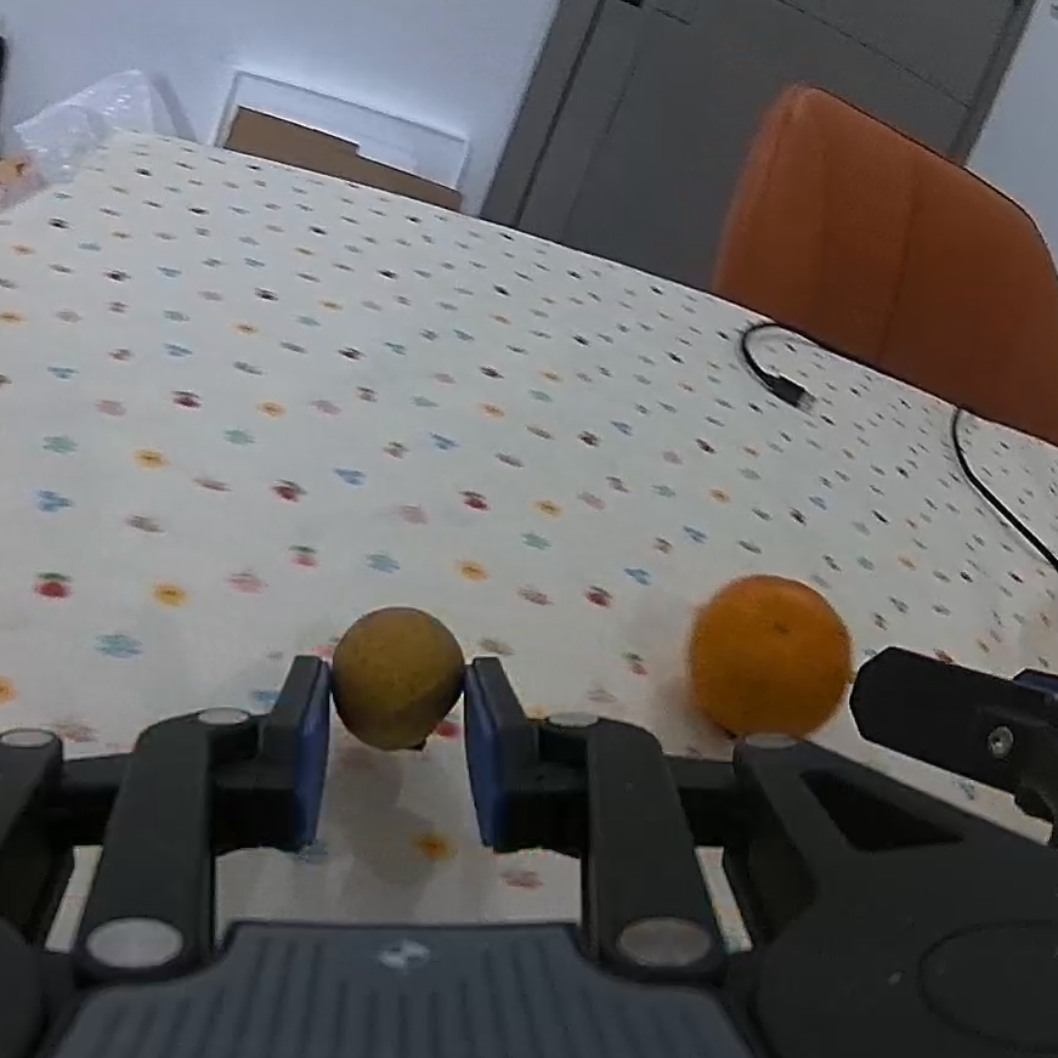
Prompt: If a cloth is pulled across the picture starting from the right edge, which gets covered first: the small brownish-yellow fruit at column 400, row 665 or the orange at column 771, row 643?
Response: the orange

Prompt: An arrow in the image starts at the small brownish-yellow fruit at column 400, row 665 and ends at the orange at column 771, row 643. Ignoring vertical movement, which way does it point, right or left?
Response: right

